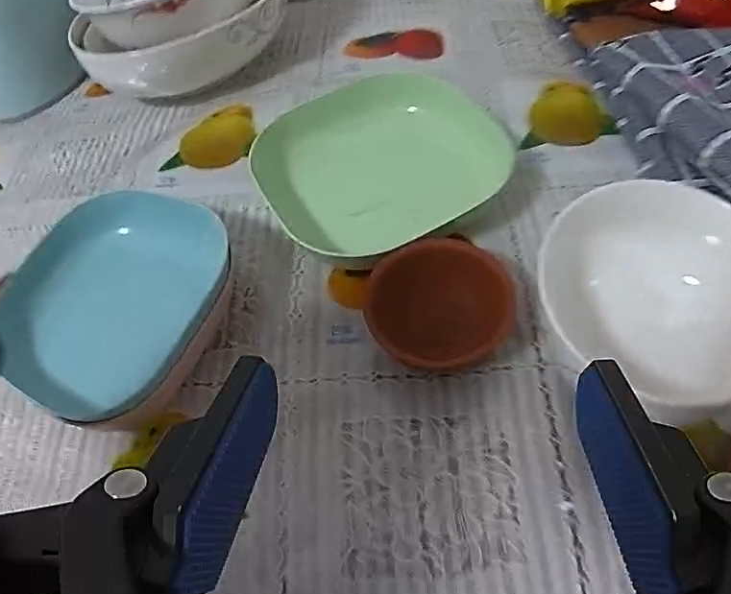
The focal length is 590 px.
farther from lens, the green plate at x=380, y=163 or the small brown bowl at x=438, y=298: The green plate
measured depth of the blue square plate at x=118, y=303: 322 mm
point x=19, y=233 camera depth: 378 mm
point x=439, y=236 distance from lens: 305 mm
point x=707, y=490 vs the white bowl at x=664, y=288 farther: The white bowl at x=664, y=288
